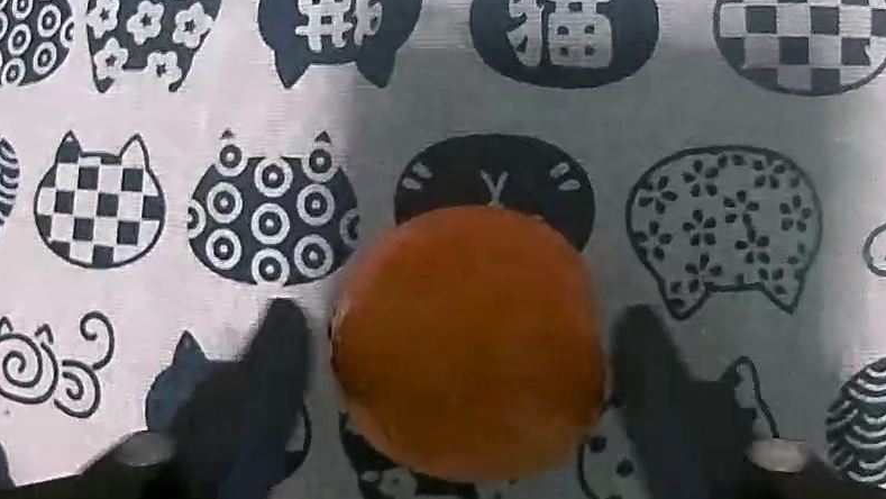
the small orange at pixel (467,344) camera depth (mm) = 97
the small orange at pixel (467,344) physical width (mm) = 42
